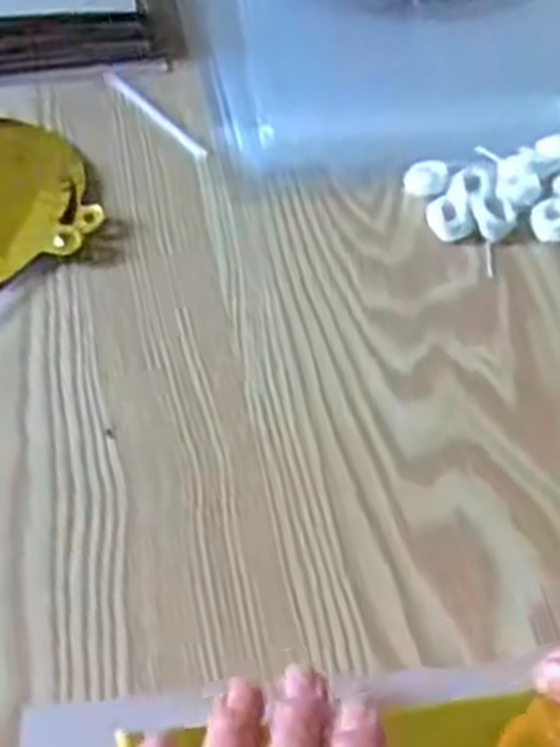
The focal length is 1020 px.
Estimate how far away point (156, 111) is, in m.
0.514
